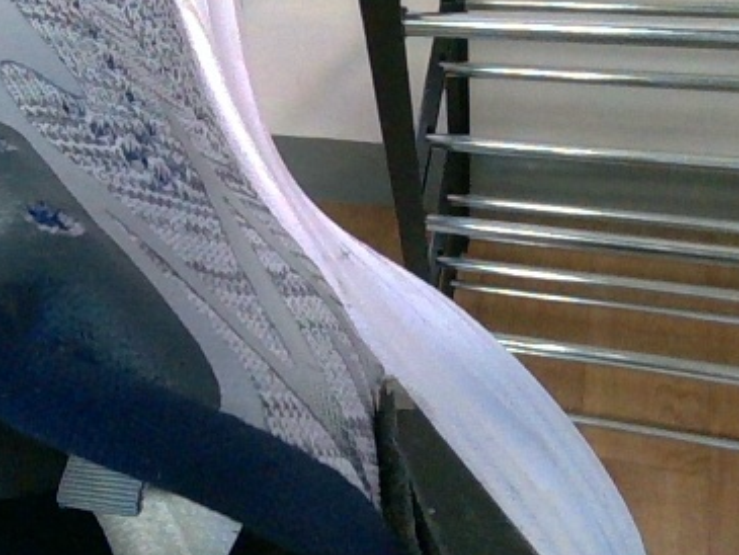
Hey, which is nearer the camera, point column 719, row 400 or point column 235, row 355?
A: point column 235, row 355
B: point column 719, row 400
A: point column 235, row 355

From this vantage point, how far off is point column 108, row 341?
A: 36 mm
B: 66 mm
B: 66 mm

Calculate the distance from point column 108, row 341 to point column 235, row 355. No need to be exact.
14 mm.

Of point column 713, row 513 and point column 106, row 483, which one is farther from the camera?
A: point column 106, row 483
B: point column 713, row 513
B: point column 713, row 513

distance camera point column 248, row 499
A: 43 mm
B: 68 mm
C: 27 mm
B: 68 mm

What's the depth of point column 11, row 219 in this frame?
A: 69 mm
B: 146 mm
A: 69 mm

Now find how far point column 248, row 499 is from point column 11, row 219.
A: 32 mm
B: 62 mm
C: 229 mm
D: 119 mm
A: 32 mm

